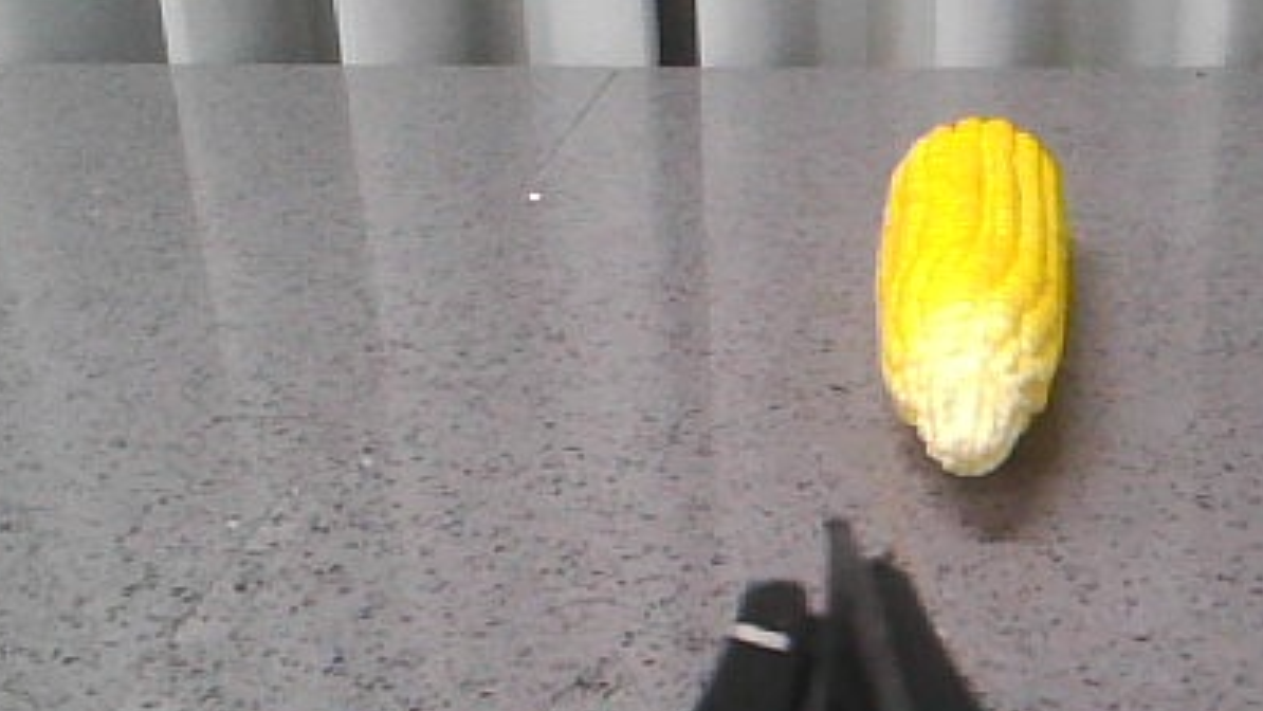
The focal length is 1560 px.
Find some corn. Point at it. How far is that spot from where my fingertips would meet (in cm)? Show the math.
Where the fingertips would meet: at (845, 693), depth ≈ 11.7 cm
Corn: at (975, 245), depth ≈ 37.5 cm
Forward = object depth − fingertip depth = 37.5 − 11.7 = 25.8 cm
Right of the fingertips ≈ 3.8 cm
Down from the fingertips ≈ -3.6 cm
Distance = √(forward² + right² + down²) = √(25.8² + 3.8² + (-3.6)²) = 26.3 cm
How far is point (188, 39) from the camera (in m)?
0.755
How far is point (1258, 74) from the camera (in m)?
0.711
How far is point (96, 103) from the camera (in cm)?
68.8
